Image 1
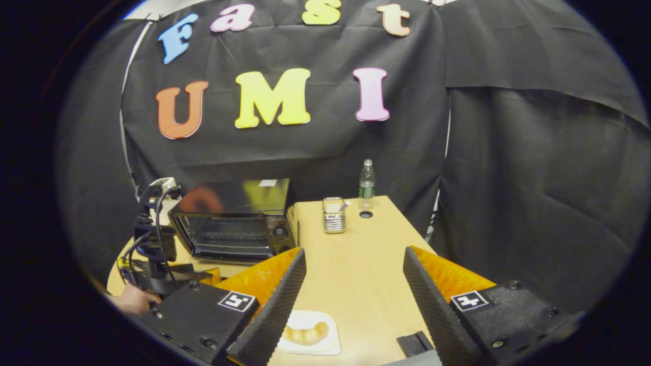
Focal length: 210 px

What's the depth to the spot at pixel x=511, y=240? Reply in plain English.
I'd say 0.553 m.

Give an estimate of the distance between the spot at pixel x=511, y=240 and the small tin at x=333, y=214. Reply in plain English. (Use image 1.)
0.797 m or so.

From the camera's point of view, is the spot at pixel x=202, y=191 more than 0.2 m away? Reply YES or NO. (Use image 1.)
YES

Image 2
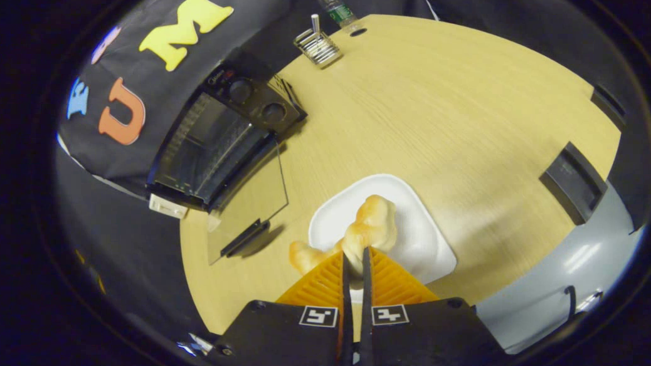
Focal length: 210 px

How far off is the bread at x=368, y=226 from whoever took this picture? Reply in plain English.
I'd say 0.134 m.

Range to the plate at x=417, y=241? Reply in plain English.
I'd say 0.157 m.

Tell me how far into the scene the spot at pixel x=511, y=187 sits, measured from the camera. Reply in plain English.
The depth is 0.120 m.

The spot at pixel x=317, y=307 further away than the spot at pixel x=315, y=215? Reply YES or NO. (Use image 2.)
NO

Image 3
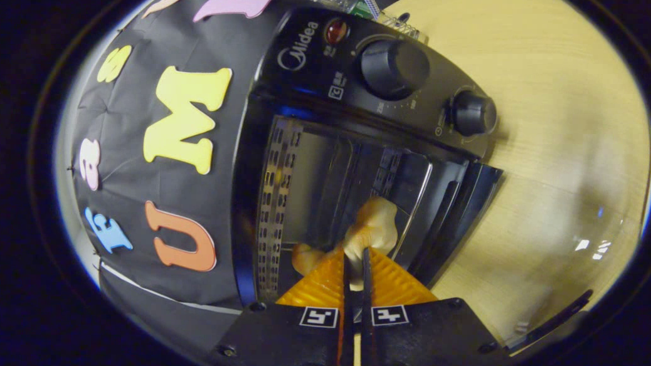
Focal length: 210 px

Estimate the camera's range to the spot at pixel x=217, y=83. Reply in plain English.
Close to 0.477 m.

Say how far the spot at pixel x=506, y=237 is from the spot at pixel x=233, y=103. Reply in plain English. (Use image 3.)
About 0.663 m.

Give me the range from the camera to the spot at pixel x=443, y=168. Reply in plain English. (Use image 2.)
About 0.169 m.

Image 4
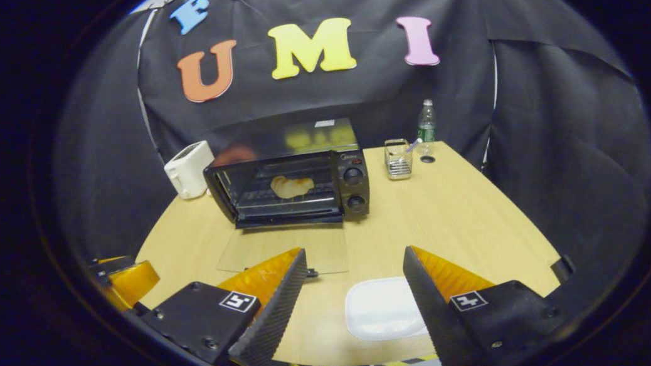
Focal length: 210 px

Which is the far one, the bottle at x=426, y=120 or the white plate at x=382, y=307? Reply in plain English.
That would be the bottle.

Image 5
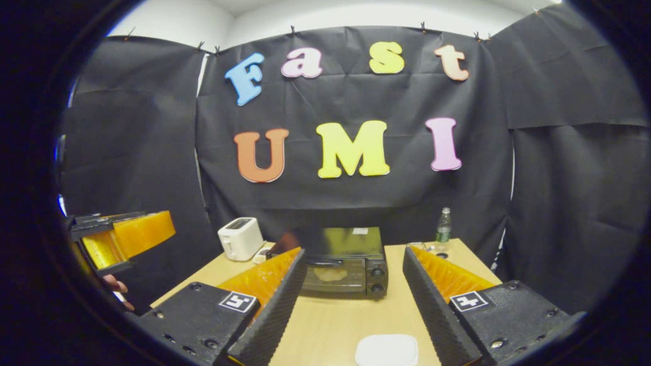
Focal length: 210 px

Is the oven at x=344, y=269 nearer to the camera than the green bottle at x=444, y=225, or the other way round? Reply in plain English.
It looks like the oven is nearer.

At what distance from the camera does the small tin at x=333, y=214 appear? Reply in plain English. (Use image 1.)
Roughly 0.676 m from the viewpoint.

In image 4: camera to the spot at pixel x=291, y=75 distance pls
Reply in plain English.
I'd say 0.714 m.

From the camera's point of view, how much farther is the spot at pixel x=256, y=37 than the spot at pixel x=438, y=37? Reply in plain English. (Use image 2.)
It's 0.285 m farther away.

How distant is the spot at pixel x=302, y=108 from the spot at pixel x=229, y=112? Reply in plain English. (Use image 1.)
Approximately 0.349 m.

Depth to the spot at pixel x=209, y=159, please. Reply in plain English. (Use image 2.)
About 0.419 m from the camera.

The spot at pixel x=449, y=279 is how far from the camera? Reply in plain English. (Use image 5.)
About 0.085 m.

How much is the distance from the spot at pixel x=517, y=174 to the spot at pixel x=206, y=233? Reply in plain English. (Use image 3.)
Looks like 0.782 m.

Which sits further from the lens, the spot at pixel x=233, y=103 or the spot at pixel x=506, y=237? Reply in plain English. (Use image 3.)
The spot at pixel x=233, y=103 lies farther out.

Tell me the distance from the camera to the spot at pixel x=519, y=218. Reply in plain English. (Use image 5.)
Approximately 0.706 m.

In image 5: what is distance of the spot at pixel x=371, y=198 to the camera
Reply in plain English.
About 0.969 m from the camera.

